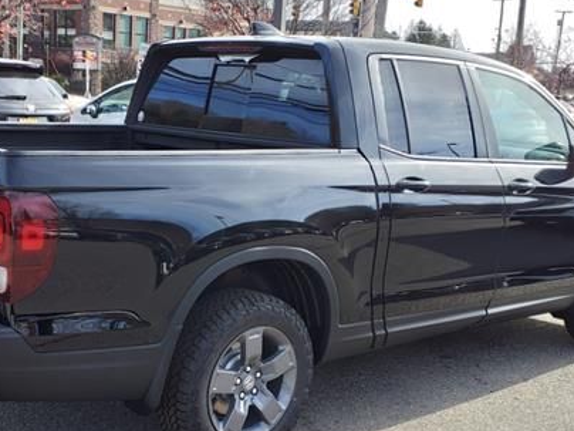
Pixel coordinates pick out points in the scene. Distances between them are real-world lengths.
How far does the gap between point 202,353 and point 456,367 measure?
231 centimetres

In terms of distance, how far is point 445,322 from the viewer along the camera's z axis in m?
4.52

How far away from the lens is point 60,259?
9.70ft

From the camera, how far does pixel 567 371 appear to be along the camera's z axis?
524 centimetres

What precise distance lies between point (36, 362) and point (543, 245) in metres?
3.10

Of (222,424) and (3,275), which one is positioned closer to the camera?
(3,275)

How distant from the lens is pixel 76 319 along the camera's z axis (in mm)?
3052

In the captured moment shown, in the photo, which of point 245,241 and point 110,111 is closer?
point 245,241

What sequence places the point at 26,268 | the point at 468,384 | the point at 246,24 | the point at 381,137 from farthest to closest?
the point at 246,24
the point at 468,384
the point at 381,137
the point at 26,268

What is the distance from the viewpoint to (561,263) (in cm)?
515

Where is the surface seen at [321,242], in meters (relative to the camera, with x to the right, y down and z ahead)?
(0.15, 0.12, 3.75)

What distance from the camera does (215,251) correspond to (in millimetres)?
3368

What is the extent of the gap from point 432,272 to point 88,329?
6.32 feet

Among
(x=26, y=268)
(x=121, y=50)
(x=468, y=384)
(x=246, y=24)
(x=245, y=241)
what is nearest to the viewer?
(x=26, y=268)

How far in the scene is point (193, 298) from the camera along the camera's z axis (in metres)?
3.33

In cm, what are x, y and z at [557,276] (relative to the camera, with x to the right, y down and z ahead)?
(159, 36, 514)

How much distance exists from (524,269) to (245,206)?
2119 mm

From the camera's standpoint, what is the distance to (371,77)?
4.13 metres

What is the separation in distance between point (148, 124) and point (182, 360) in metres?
2.01

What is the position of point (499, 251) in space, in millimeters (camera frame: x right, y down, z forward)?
(1140, 193, 4683)

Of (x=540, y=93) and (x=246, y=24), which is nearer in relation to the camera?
(x=540, y=93)

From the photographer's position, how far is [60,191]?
9.63 ft

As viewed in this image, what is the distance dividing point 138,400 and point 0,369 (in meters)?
0.63
